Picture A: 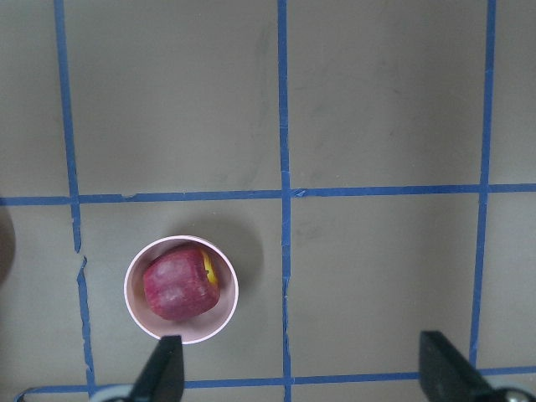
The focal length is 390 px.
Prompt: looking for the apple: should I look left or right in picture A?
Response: left

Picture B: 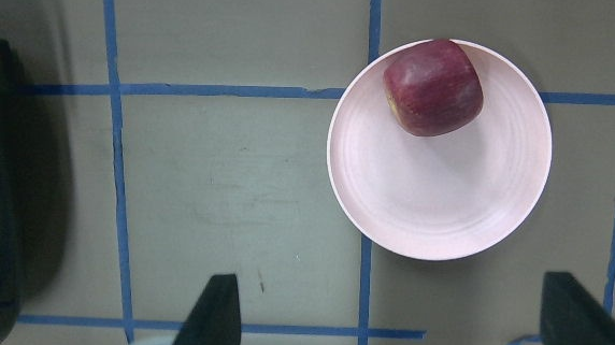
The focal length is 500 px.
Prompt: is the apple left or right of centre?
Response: right

